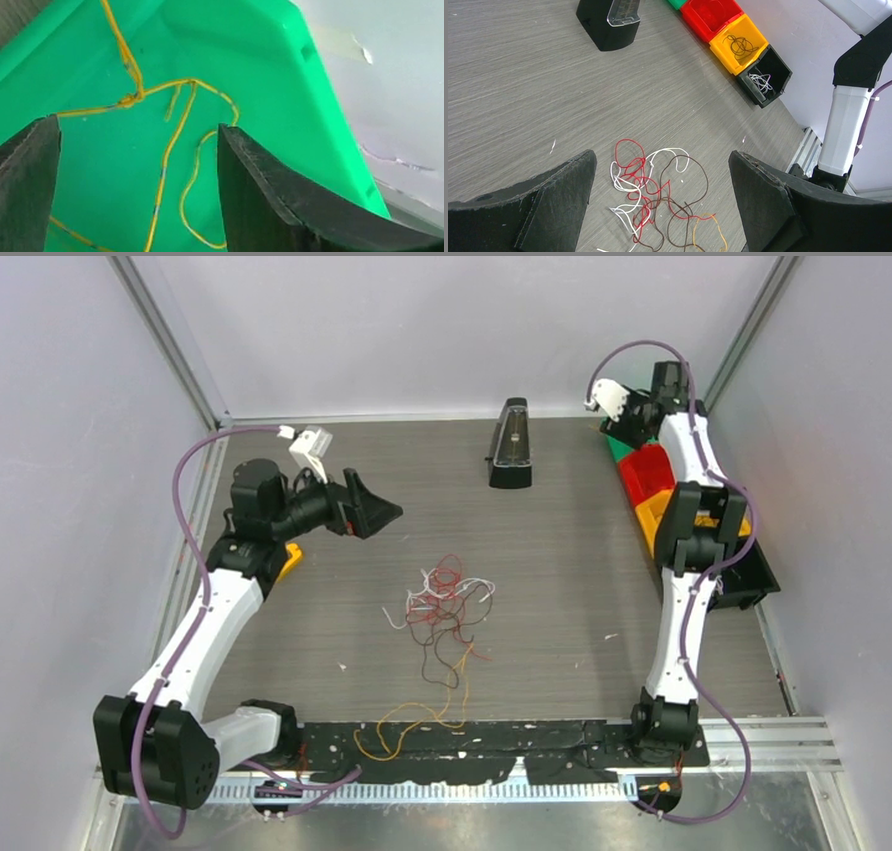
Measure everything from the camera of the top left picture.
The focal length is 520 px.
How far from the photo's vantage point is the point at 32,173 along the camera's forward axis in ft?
0.37

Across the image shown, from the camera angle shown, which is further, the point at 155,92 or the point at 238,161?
the point at 155,92

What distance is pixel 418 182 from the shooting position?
348 mm

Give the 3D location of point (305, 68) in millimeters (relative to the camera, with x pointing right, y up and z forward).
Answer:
(28, 20, 187)

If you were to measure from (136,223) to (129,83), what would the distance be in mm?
75

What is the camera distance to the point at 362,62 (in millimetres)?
299

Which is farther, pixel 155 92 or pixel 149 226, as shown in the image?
pixel 149 226

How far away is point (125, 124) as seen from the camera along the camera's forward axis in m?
0.24

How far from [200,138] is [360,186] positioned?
0.261 ft

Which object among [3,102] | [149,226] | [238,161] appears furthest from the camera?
[149,226]

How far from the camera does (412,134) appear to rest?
316 mm

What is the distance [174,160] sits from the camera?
0.26m

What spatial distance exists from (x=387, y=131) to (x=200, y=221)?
13.0cm

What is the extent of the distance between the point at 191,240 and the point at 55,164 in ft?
0.50

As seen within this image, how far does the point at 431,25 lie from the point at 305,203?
182 millimetres

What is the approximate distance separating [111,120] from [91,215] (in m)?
0.05

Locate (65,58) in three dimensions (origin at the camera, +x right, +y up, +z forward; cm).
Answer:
(-5.2, 2.2, 16.5)

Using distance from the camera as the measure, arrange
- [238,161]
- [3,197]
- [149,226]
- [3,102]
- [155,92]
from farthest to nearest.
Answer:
[149,226] > [155,92] > [3,102] > [238,161] > [3,197]

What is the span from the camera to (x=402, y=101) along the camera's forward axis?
11.79 inches

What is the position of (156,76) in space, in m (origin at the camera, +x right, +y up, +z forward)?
(-0.031, 0.023, 0.240)

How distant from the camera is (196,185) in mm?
276

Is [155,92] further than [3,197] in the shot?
Yes

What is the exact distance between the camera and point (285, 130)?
23.6cm
